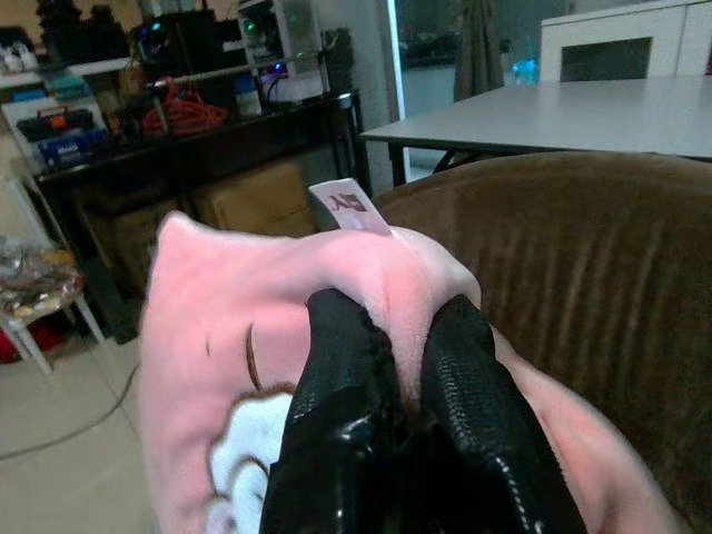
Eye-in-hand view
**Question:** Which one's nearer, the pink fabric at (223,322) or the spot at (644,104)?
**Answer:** the pink fabric at (223,322)

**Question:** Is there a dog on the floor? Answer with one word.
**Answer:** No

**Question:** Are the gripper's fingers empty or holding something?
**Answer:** Holding pink fabric

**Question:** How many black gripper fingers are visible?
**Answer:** There are two black gripper fingers.

